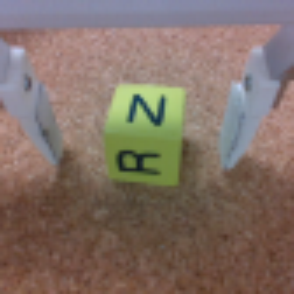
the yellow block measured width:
3.2 centimetres
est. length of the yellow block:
4.5 centimetres
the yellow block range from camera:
15.7 centimetres
